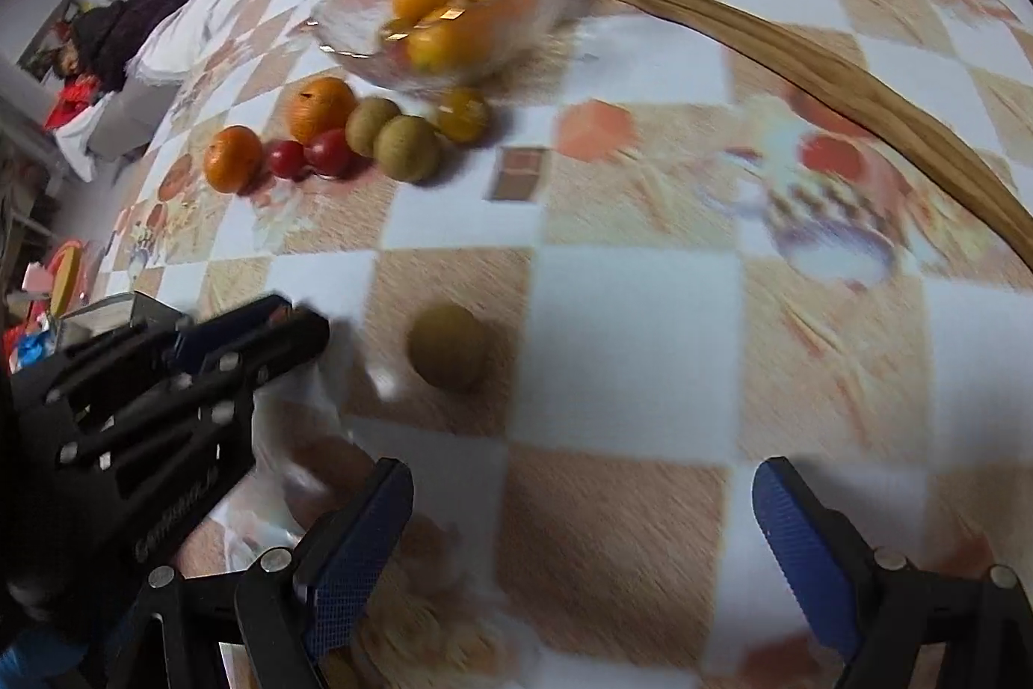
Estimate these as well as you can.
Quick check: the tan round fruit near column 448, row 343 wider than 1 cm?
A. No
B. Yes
B. Yes
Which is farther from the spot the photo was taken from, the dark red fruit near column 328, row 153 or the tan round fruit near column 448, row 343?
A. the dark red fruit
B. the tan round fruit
A. the dark red fruit
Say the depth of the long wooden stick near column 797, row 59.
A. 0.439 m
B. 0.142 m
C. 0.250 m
B. 0.142 m
